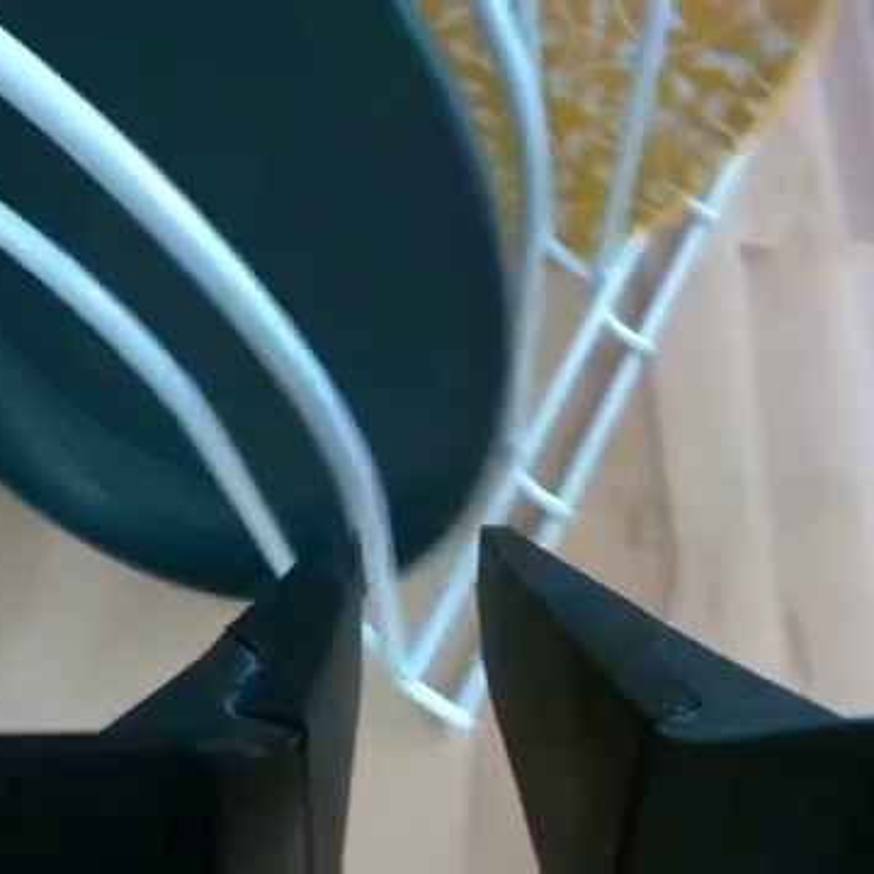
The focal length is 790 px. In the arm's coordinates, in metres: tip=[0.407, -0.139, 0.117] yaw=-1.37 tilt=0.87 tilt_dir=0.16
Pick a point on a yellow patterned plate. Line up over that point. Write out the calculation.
Yellow patterned plate: pixel (741, 40)
Spot straight below the gripper: (385, 716)
Offset right in the image ≈ 0.093 m
Offset up in the image ≈ 0.160 m
Image right, in the arm's axes = (cos(yaw), sin(yaw)) = (cos(-1.37), sin(-1.37)) = (0.199, -0.980)
Image up, in the arm's axes = (-sin(yaw), cos(yaw)) = (0.980, 0.199)
Move = offset right * image right + offset up * image up = 0.093 * (0.199, -0.980) + 0.160 * (0.980, 0.199) = (0.175, -0.059) m
Target = tip + move = (0.407, -0.139) + (0.175, -0.059) = (0.582, -0.198) m
Distance to move = sqrt(0.175^2 + (-0.059)^2) = 0.185 m
Lined up already (within 0.02 m)? 0.185 >= 0.02, so no
